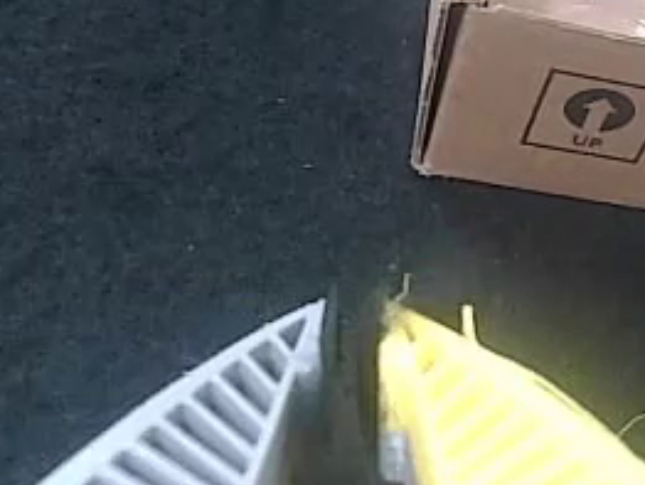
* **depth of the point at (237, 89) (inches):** 9.2
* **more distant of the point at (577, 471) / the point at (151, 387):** point at (151, 387)
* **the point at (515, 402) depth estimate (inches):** 4.3
